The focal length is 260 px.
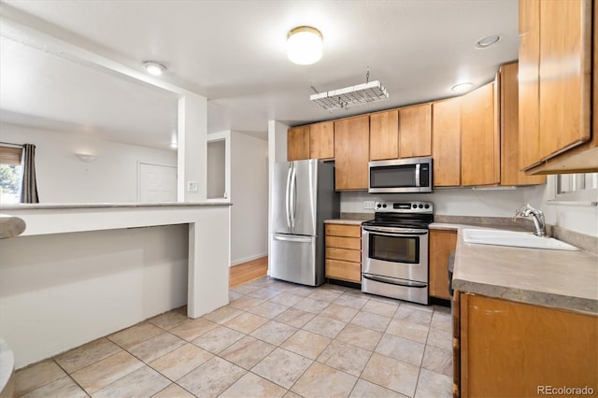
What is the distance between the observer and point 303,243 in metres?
3.42

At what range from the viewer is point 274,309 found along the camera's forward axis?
267 centimetres

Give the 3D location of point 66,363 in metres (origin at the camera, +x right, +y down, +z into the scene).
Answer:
(-1.59, 1.13, 1.75)

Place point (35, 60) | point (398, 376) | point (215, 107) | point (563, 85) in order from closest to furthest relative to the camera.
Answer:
1. point (563, 85)
2. point (398, 376)
3. point (35, 60)
4. point (215, 107)

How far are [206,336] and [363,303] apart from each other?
1653 millimetres

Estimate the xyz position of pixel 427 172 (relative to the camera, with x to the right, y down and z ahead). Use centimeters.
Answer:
(148, -31, 296)

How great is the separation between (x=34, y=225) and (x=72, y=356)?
102 cm

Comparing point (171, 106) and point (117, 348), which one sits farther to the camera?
point (171, 106)

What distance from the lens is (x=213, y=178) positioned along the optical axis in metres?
5.40

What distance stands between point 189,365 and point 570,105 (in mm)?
2270

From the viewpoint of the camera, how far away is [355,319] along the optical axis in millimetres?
2441

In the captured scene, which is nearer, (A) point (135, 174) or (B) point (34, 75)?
(B) point (34, 75)

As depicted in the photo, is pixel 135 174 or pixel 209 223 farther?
pixel 135 174

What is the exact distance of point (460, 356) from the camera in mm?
845

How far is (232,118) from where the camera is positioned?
382cm

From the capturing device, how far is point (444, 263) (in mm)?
2715

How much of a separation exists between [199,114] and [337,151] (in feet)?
6.01

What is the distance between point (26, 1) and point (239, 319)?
2.71 m

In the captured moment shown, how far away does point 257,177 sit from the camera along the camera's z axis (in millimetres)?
5074

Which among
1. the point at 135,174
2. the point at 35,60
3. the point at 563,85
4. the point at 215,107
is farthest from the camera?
the point at 135,174

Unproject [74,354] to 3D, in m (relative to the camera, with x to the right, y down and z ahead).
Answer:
(-1.63, 1.13, 1.86)

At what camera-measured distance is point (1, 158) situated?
3932 mm

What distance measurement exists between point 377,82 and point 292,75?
813 mm
